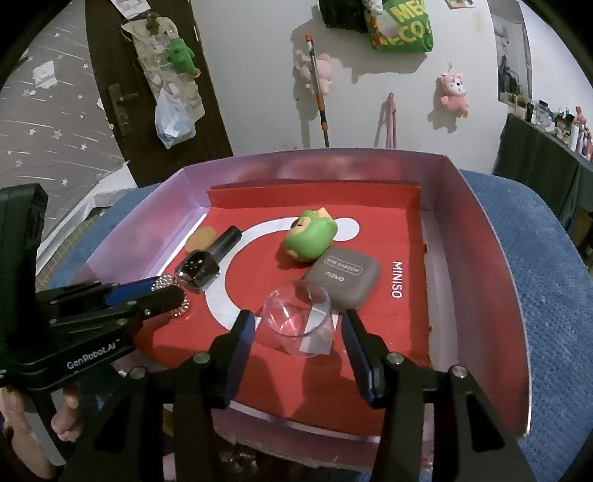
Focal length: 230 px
Taking depth into account, what's the distance between pixel x=243, y=397 and the grey eye shadow case at x=343, y=279? (Unit: mm) Answer in JSON.
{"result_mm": 103}

Taking depth into account, what's the distance between pixel x=230, y=352 and pixel x=292, y=147? (Unit: mm) Answer in JSON.
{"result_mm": 1470}

Taking depth into account, what's the distance between pixel x=476, y=374 and pixel x=381, y=295? (Unit: mm) Answer in JSON.
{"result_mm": 90}

